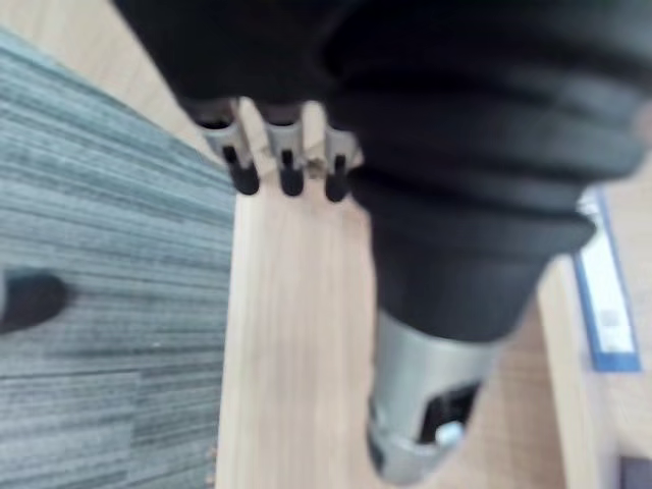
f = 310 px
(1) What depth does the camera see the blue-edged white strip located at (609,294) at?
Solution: 11.5 inches
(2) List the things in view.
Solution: Black and silver robot hand, pale wooden surface, grey striped carpet, blue-and-white object
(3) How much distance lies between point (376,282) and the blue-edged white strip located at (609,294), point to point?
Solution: 13.5 inches
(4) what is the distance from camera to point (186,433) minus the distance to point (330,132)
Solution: 12.9 inches
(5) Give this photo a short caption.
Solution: Robot hand above a pale wooden surface
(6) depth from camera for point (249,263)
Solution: 19.7 inches
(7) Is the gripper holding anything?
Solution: No, the gripper doesn't appear to be holding anything.
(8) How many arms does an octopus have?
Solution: An octopus has eight arms.
